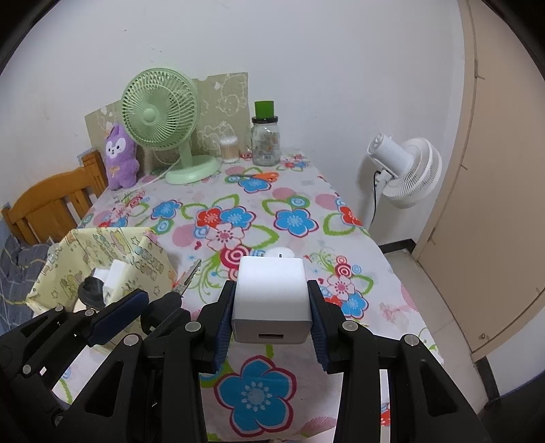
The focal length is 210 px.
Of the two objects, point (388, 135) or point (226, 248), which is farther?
point (388, 135)

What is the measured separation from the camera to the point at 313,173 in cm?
53.9

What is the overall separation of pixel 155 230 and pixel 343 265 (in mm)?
356

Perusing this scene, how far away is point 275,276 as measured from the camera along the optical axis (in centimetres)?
11.2

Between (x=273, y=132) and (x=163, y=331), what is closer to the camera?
(x=163, y=331)

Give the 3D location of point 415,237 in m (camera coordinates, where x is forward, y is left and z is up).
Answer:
(1.175, -0.976, -0.028)

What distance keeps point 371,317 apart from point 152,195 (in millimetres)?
554

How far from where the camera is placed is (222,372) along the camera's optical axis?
0.189m

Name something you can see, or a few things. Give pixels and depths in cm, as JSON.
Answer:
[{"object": "white charger cube", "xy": [271, 296], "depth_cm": 10.2}]

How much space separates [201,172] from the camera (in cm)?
53.7

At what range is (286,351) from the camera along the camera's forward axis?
0.209 metres

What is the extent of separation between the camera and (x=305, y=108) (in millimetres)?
607

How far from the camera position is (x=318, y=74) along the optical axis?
20.83 inches

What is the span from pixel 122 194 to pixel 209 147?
1.064 feet

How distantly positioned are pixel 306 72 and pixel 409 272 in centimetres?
125.8

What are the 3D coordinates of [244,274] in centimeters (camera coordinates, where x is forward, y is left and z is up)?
(11.3, 1.5, -2.2)

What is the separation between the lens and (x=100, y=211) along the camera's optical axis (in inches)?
17.75

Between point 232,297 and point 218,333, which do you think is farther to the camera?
point 232,297
